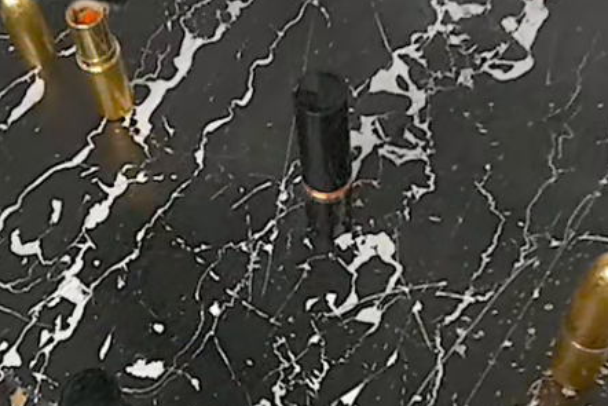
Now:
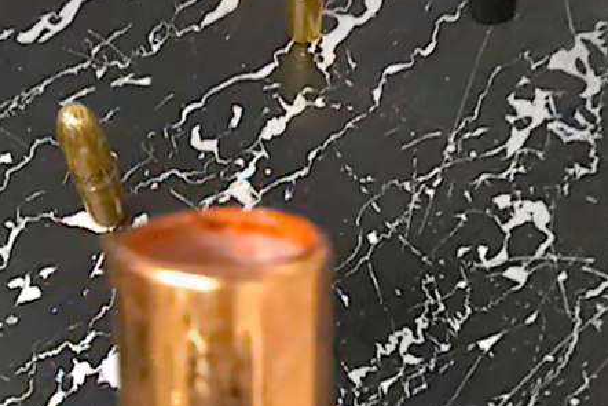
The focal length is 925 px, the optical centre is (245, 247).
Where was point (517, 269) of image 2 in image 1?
[370, 309]
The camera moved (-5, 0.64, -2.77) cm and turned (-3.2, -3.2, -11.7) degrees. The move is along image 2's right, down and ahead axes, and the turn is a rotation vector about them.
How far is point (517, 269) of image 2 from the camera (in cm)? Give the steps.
Match in image 1: (370, 309)
Lens distortion: small
With the camera's turn undone = (370, 309) rotated by (3.2, 3.2, 11.7) degrees = (412, 287)
Parallax in x = 412 - 517 = -105 px
Pixels from centre = 412 - 245 = 167 px
Depth = (focal length * move right - pixels from centre * move ahead) / parallax = (925 * (-5) - 167 * (-2.77)) / (-105) = (-4625 - (-462.59)) / (-105) = -4162.41 / (-105) = 39.6 cm
